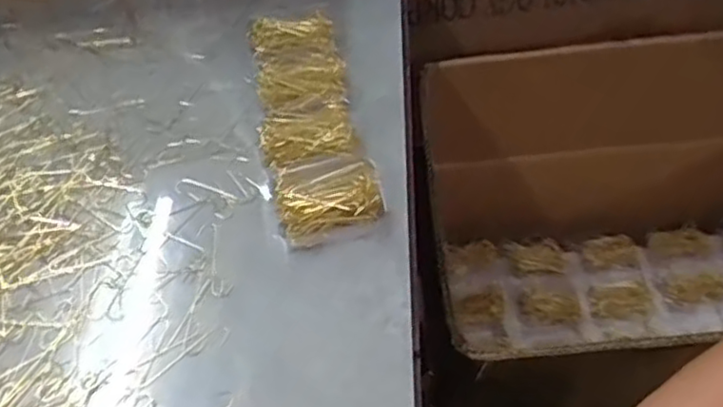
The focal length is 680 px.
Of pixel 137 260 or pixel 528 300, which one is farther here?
pixel 528 300

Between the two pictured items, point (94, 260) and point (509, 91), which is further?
point (509, 91)

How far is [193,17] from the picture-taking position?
2.174 feet

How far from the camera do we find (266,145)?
20.46 inches

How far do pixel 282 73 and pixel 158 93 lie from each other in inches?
4.55

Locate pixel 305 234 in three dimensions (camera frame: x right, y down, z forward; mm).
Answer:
(-38, 21, 471)

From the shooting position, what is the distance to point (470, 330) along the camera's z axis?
2.790ft

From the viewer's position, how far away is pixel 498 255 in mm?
900

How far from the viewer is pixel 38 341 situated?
1.448ft

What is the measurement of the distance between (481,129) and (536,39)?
0.533 feet

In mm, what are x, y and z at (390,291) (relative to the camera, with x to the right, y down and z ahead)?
(19, 58, 449)

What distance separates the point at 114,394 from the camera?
415 millimetres

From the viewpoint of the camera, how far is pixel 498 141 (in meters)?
0.83

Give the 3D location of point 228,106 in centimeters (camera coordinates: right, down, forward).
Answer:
(-11.1, -8.1, 57.2)

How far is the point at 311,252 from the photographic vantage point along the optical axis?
1.531 ft

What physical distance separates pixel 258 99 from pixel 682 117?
18.85 inches

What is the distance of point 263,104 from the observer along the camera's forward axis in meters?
0.56

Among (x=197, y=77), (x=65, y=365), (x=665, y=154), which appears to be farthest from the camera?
(x=665, y=154)

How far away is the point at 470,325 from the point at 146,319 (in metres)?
0.50

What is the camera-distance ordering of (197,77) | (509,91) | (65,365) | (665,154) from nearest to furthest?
(65,365)
(197,77)
(509,91)
(665,154)

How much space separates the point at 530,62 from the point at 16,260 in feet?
1.64

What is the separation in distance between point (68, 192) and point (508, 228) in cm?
59.1

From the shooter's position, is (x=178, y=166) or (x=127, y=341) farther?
(x=178, y=166)
